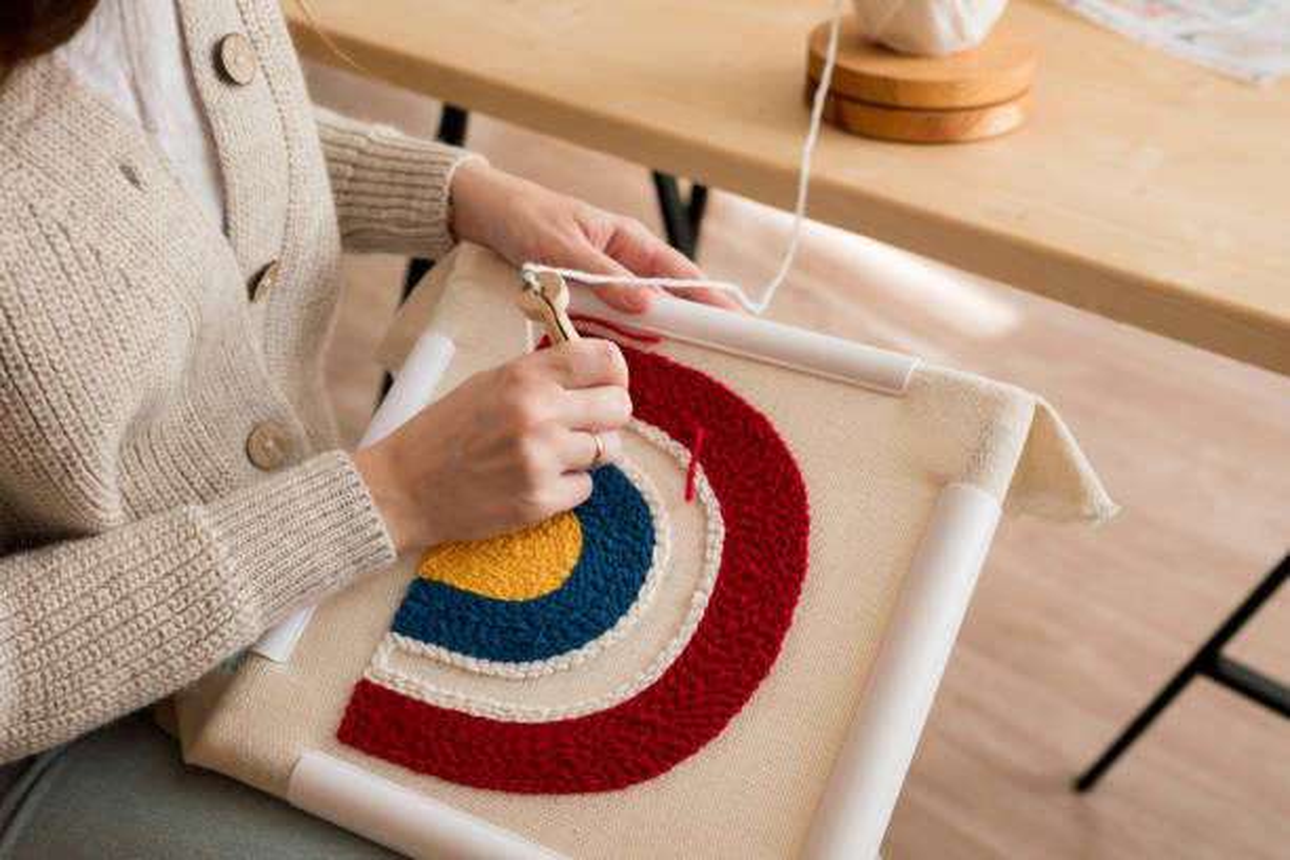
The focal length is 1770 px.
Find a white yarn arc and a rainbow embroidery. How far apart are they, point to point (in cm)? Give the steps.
White yarn arc: at (591, 702), depth ~ 84.2 cm
Rainbow embroidery: at (595, 612), depth ~ 86.3 cm
Difference in the image plane ~ 4.1 cm
Depth difference = 86.3 - 84.2 = 2.1 cm
Total distance = sqrt(difference in the image plane**2 + depth difference**2) = sqrt(4.1**2 + 2.1**2) = 4.6 cm
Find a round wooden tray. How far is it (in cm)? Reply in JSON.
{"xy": [924, 87], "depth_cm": 107.1}
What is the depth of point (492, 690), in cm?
85.5
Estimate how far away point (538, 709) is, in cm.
84.5
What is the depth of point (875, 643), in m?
0.83
